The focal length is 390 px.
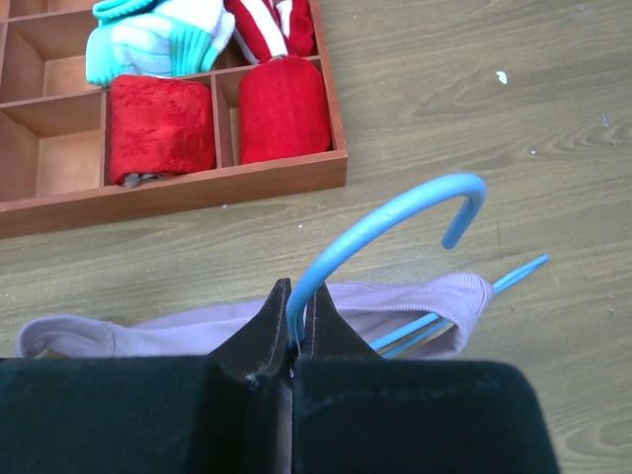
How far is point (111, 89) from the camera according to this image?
27.7cm

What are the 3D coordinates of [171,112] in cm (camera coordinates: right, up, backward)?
(-10.3, 8.9, -26.9)

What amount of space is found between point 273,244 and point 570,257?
0.750ft

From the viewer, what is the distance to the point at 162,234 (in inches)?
12.17

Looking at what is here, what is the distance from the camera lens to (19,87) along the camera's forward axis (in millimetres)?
318

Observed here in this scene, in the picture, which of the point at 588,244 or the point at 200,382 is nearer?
the point at 200,382

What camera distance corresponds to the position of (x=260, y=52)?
0.296 m

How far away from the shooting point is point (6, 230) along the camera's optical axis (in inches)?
11.72

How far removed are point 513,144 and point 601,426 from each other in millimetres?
217

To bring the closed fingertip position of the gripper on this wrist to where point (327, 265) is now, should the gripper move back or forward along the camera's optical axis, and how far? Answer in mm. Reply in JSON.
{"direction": "back", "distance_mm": 55}

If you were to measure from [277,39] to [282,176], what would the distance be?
0.354ft

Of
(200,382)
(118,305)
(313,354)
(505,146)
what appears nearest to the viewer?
(200,382)

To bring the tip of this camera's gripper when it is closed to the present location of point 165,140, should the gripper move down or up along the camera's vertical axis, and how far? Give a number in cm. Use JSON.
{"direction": "up", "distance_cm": 8.6}

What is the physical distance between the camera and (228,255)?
303mm

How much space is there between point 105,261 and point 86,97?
0.419 feet

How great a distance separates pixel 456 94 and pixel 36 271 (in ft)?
1.242

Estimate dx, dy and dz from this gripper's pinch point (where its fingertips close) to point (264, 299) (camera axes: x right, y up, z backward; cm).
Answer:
(-3.5, -2.6, -14.3)

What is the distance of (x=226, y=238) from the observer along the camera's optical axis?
1.005 feet

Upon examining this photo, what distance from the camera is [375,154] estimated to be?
32.3 centimetres

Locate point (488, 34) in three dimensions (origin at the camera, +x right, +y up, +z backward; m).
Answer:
(0.157, 0.190, -0.356)

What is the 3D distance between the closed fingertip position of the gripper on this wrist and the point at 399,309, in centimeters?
13.3

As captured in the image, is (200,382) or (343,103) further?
(343,103)

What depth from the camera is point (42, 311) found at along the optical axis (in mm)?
294

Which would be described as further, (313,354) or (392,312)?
(392,312)

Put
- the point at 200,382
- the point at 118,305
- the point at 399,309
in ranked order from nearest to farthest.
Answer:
the point at 200,382 → the point at 399,309 → the point at 118,305

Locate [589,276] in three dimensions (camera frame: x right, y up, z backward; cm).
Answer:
(20.4, -2.9, -28.9)

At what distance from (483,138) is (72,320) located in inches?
13.53
